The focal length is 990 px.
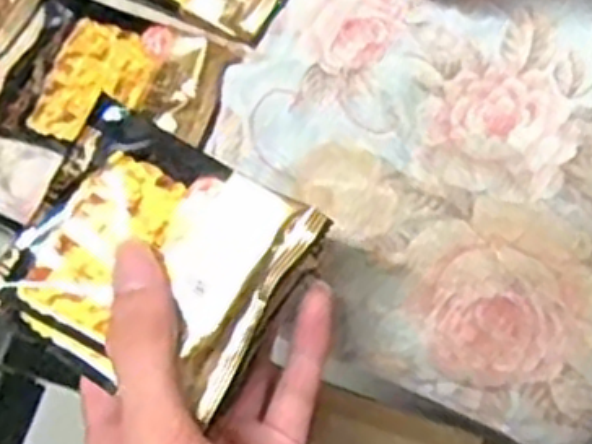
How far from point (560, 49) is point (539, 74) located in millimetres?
17

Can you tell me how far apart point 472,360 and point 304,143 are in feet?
0.409

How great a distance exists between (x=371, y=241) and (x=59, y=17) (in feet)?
0.586

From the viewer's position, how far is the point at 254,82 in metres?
0.466

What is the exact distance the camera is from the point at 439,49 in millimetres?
461

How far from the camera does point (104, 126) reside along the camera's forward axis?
0.337 metres

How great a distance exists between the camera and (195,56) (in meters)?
0.456

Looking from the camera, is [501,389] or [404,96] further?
[404,96]

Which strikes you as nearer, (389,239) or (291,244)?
(291,244)

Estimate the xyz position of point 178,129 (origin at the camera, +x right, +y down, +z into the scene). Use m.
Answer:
(-0.051, -0.041, 0.453)

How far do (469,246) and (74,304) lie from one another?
0.177 meters

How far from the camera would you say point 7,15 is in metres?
0.481

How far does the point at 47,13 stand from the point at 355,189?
0.166 metres

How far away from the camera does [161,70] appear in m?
0.458

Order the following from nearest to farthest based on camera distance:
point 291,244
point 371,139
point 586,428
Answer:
point 291,244, point 586,428, point 371,139

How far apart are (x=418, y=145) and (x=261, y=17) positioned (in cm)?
9.7

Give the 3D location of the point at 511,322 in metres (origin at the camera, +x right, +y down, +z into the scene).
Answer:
(0.092, 0.043, 0.414)

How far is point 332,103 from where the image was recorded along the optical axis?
459 millimetres

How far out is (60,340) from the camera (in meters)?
0.335

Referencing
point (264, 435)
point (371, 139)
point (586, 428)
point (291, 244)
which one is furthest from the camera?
point (371, 139)

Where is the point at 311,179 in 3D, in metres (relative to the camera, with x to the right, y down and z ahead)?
(0.007, -0.019, 0.448)

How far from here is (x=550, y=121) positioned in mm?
443

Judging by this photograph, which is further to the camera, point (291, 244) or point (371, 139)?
point (371, 139)
